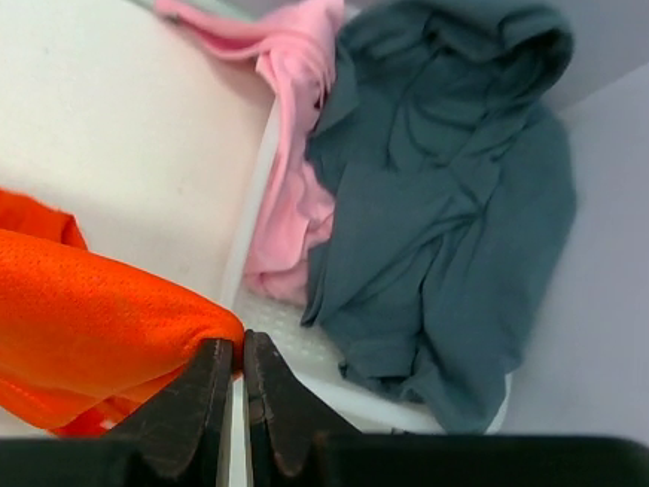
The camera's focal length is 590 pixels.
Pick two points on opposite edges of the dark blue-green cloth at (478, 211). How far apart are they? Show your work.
Actual size ≈ 20.8 cm
Opposite edges: (337, 209), (574, 214)
Size in the image = sqrt((574 - 337)^2 + (214 - 209)^2) = 237 px
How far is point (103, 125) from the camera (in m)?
0.545
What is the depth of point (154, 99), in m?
0.569
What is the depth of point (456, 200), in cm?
56.1
